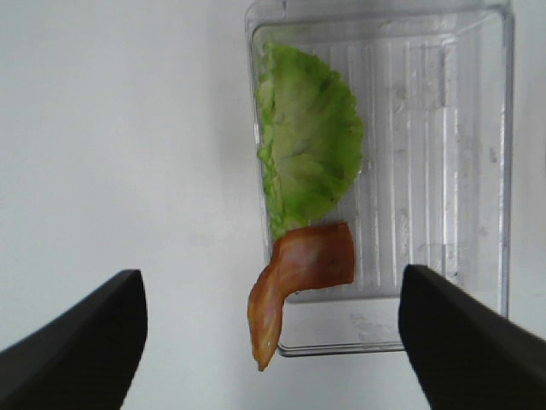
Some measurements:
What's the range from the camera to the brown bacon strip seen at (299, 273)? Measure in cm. 28.2cm
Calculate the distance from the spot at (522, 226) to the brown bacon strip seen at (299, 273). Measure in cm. 15.1cm
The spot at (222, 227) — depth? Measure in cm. 28.2cm
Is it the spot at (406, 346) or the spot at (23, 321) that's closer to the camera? the spot at (406, 346)
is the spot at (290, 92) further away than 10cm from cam yes
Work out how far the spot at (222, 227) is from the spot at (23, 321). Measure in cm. 15.5cm
